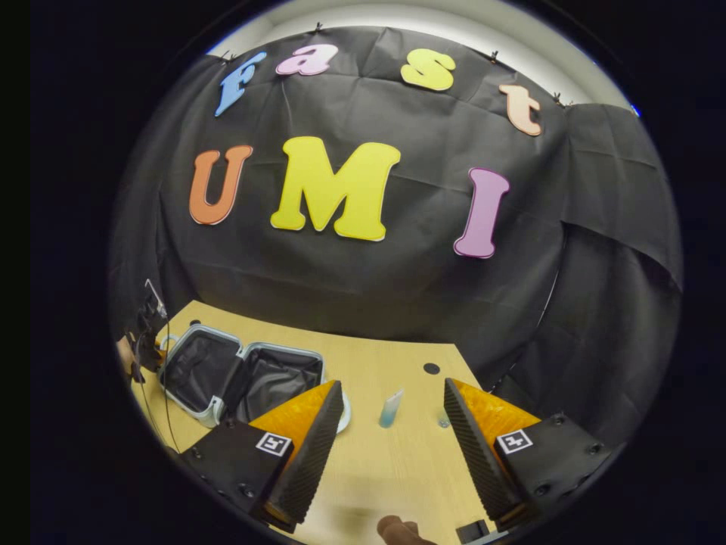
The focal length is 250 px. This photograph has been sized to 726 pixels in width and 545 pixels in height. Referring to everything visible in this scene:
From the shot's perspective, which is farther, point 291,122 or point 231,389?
point 291,122

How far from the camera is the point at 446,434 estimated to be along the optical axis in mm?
414

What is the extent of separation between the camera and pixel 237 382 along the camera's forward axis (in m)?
0.47

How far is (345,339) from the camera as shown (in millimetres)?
799

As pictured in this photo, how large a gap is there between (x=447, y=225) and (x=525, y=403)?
99.0cm

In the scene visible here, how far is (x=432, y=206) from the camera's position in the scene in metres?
0.66

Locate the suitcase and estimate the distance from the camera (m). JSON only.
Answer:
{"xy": [242, 375], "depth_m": 0.505}

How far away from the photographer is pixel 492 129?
0.58 m

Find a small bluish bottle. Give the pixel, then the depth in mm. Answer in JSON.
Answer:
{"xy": [390, 409], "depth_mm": 415}

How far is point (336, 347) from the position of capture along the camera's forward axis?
2.451 ft

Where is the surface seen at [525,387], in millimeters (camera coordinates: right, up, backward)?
(736, -616, -796)

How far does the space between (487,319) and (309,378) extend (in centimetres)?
66.9

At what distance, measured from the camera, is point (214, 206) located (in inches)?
28.52

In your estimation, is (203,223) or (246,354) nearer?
(246,354)

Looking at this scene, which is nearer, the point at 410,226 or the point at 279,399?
the point at 279,399

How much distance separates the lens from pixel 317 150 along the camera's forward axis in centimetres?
63.2

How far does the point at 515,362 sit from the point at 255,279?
1.20m

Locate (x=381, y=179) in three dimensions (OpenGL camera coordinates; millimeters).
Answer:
(47, 310, -653)

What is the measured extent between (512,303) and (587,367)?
0.48 meters

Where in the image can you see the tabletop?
(393,462)
